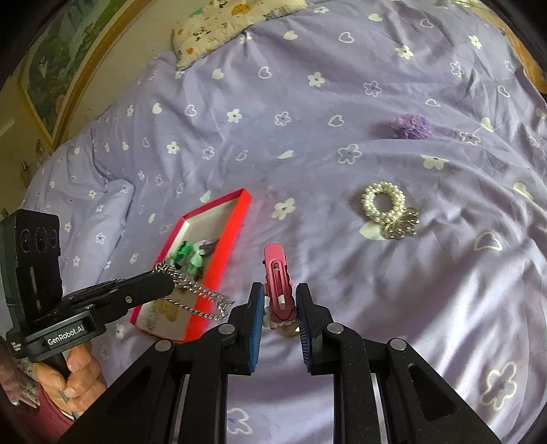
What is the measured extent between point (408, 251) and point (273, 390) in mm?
182

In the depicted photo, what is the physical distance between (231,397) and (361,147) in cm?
38.1

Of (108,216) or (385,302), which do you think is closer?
(385,302)

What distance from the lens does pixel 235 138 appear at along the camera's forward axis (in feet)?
1.769

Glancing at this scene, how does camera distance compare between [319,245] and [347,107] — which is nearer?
[319,245]

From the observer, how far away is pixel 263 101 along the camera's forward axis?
486 millimetres

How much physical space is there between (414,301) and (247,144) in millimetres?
512

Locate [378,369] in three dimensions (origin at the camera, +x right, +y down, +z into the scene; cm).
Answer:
(3.9, 5.2, 6.2)

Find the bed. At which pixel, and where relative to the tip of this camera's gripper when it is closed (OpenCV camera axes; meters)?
[308,137], offset (0.065, -0.249, 0.292)

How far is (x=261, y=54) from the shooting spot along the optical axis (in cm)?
41.5

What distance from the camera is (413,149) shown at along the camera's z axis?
0.836ft

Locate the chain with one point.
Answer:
[199, 291]

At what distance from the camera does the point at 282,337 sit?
18.6 centimetres

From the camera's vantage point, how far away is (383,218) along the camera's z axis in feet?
0.728

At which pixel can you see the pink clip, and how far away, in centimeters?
[277, 273], 13.3 centimeters

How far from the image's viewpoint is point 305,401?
12.0 centimetres

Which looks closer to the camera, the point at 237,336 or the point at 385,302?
the point at 237,336

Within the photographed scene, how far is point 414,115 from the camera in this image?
266 millimetres

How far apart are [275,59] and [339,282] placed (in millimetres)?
558

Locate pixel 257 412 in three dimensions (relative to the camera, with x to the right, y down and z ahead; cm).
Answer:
(-1.7, 14.9, 12.9)
